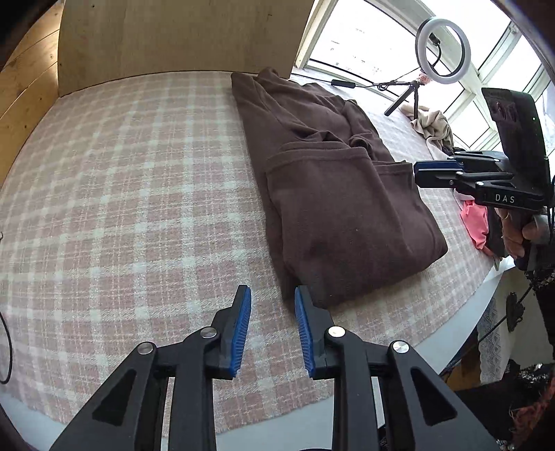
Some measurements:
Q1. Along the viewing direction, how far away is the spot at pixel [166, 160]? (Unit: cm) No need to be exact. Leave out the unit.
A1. 20

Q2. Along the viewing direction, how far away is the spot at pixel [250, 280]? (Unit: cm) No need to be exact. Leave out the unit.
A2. 18

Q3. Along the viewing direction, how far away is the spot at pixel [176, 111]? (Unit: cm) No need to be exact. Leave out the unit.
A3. 25

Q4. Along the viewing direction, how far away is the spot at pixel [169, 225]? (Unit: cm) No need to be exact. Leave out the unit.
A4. 18

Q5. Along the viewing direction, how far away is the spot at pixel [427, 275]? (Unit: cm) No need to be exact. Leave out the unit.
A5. 24

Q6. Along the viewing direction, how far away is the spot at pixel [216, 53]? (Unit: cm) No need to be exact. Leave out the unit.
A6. 31

